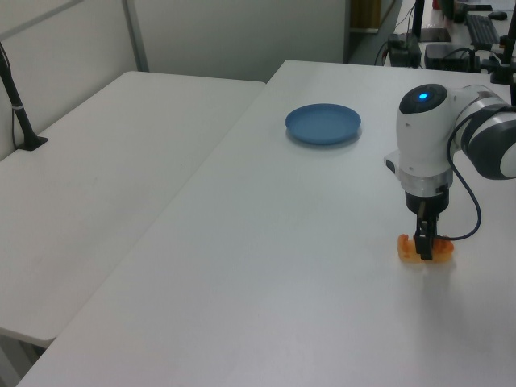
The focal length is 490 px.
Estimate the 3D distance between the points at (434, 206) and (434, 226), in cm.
6.1
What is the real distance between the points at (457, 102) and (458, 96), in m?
0.010
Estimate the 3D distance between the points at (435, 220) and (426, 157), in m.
0.171
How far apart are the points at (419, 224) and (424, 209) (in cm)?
3.9
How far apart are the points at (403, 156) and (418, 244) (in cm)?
18.0
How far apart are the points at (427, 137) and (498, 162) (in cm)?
10.7
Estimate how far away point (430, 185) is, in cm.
82.2
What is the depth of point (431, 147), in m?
0.770
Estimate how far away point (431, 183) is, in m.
0.819
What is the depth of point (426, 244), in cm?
88.9
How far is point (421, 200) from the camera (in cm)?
86.4
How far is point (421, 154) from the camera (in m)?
0.782
